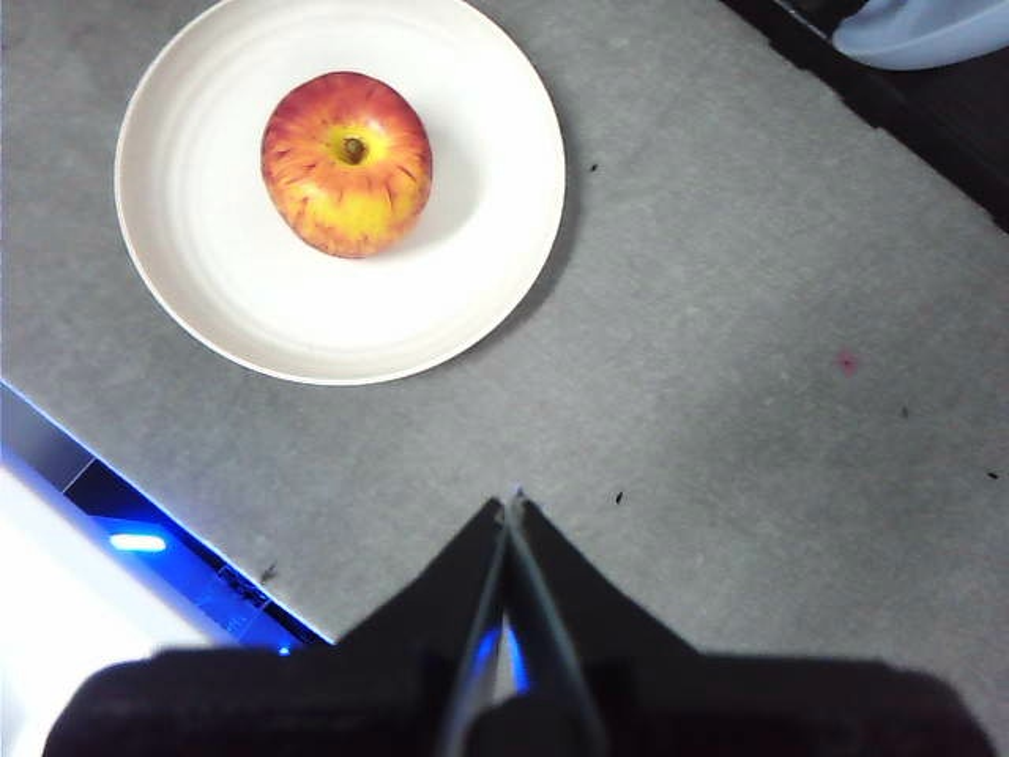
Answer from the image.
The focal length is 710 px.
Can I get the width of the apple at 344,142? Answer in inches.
Roughly 2.8 in.
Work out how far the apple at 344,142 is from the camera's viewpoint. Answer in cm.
Roughly 29.1 cm.
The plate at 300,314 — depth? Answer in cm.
Roughly 33.3 cm.
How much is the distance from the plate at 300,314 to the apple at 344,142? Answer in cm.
Roughly 8.5 cm.
